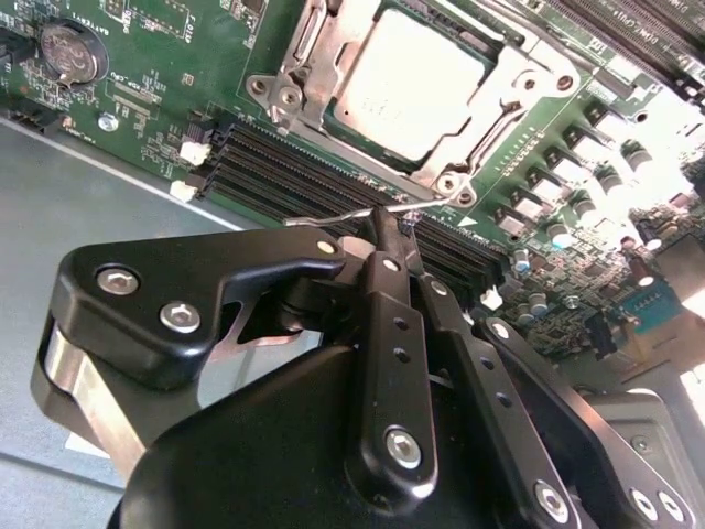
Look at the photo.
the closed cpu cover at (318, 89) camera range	154 mm
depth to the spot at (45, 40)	156 mm
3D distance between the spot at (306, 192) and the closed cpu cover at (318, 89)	48 mm
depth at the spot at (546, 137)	163 mm
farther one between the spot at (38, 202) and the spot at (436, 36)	the spot at (38, 202)
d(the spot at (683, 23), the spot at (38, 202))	229 mm
